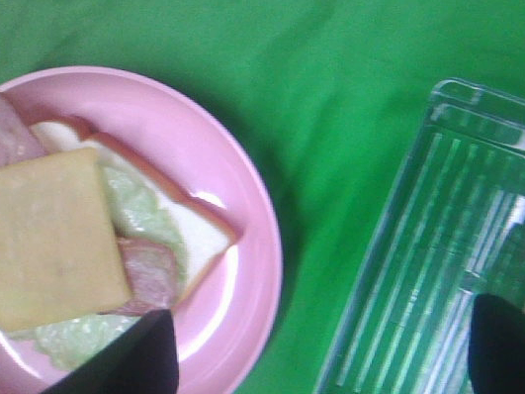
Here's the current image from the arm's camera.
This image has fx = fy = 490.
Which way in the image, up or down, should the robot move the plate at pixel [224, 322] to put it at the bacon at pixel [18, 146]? up
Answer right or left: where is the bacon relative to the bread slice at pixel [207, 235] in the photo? left
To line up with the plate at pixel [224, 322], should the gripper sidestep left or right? left
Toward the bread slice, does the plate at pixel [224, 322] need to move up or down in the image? up
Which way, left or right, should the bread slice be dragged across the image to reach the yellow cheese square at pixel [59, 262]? left
